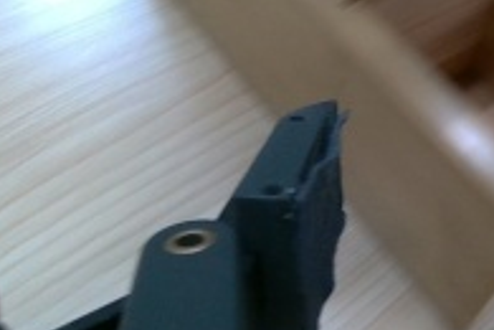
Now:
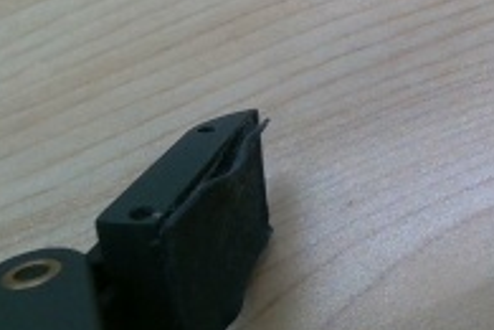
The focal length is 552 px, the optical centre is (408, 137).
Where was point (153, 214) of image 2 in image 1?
on the gripper
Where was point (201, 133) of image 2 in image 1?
on the gripper
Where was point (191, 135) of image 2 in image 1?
on the gripper
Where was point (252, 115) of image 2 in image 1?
on the gripper
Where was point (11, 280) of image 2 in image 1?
on the gripper
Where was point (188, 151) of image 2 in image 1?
on the gripper
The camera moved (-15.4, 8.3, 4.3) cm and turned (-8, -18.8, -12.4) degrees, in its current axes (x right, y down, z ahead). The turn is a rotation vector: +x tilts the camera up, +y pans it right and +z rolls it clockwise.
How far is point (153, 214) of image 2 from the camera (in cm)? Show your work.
Same point in image 1: it moves with the camera, so can't triangulate
Depth by eye ≈ 6.5 cm
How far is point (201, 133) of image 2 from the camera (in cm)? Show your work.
Same point in image 1: it moves with the camera, so can't triangulate
Depth by eye ≈ 8.6 cm
